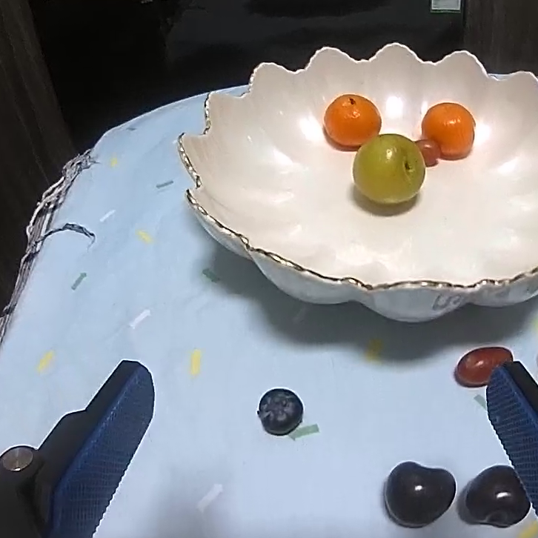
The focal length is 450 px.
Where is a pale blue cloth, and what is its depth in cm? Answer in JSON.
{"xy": [146, 270], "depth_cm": 28.3}
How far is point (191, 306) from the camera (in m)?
0.260
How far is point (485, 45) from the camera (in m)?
0.575
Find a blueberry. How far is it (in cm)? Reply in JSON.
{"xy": [281, 410], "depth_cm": 19.9}
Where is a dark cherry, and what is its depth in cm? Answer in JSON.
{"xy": [419, 493], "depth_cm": 15.6}
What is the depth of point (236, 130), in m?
0.323
